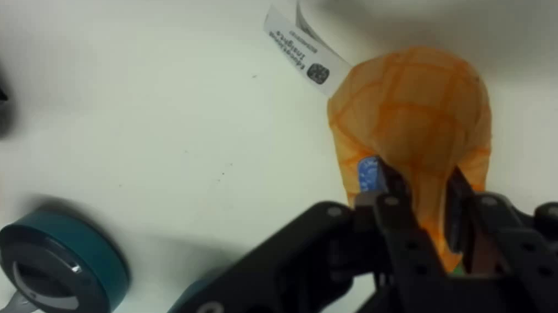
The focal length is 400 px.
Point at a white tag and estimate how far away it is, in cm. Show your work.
Pixel: (320, 65)
Endpoints: (291, 63), (312, 37)
Span in pixels = √((312 − 291)² + (63 − 37)²) = 33 px
True span ≈ 1.6 cm
Distance from the camera = focal length × true span / span in pixels = 400 × 1.6 / 33 = 19.4 cm
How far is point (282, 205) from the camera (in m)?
0.279
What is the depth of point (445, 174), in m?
0.149
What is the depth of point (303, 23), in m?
0.213
